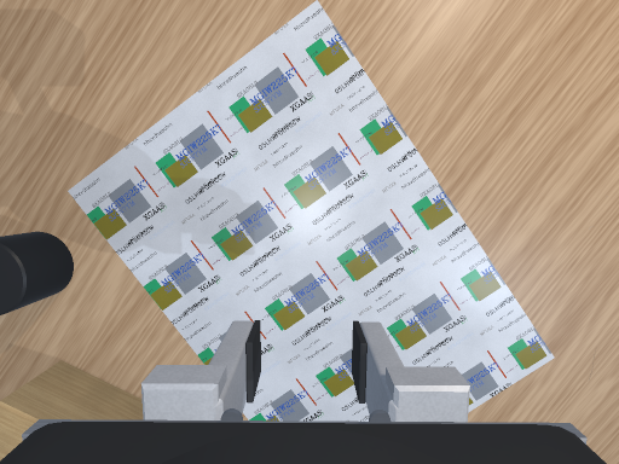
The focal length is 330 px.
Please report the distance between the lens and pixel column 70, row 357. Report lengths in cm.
Around 24.3 cm.
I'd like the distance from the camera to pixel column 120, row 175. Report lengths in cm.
Around 22.7 cm.
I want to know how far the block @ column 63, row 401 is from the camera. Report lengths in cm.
Around 21.3 cm.
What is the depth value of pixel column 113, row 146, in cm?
Around 22.5 cm.
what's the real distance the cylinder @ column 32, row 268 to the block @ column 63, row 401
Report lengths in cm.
Around 8.8 cm.
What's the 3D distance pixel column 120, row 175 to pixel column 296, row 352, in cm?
Around 17.4 cm.
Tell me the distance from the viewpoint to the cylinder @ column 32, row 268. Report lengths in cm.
Around 19.9 cm.
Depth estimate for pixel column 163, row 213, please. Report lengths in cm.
Around 23.0 cm.
